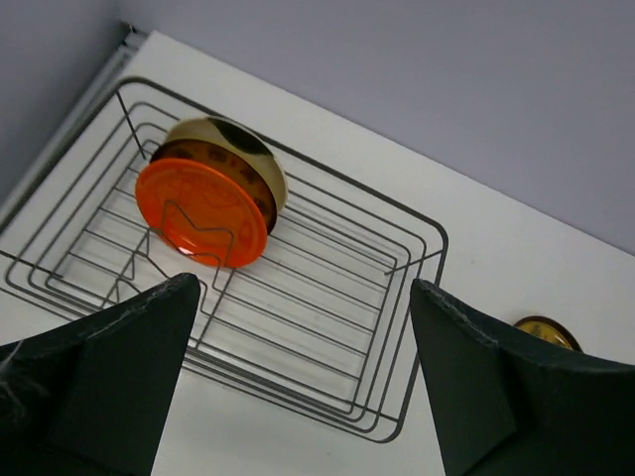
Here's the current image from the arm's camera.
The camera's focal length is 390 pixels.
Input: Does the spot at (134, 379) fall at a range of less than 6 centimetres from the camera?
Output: Nope
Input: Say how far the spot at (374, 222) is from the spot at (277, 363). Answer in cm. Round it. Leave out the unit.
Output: 24
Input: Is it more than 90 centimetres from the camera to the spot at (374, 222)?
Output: Nope
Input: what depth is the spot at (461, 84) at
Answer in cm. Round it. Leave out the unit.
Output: 50
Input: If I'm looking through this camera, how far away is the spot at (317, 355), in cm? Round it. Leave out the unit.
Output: 48
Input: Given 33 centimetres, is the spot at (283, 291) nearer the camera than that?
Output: Nope
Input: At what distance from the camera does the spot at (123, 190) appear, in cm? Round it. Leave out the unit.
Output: 47
